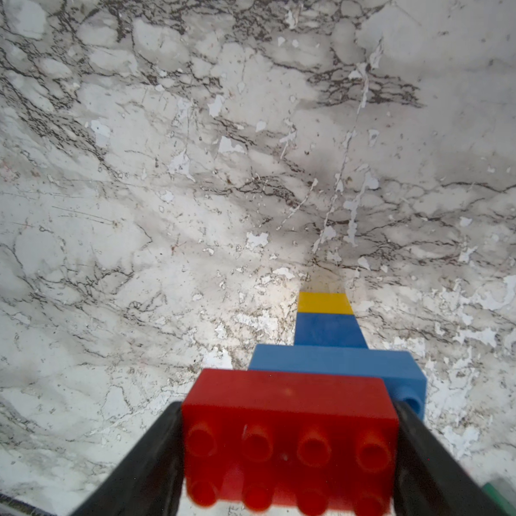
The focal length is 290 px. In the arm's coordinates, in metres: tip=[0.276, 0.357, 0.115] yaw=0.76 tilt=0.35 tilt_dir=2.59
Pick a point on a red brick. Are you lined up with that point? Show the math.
Red brick: pixel (289, 402)
Where the gripper would land: (280, 421)
Error right in the image ≈ 0.004 m
Error up in the image ≈ 0.016 m
Image right, in the arm's axes = (cos(yaw), sin(yaw)) = (cos(0.76), sin(0.76)) = (0.725, 0.689)
Image up, in the arm's axes = (-sin(yaw), cos(yaw)) = (-0.689, 0.725)
Move = error right * image right + error up * image up = 0.004 * (0.725, 0.689) + 0.016 * (-0.689, 0.725) = (-0.008, 0.014) m
Goal = tip + move = (0.276, 0.357) + (-0.008, 0.014) = (0.268, 0.371) m
Distance to move = sqrt((-0.008)^2 + 0.014^2) = 0.016 m
Lined up (within 0.02 m)? 0.016 < 0.02, so yes
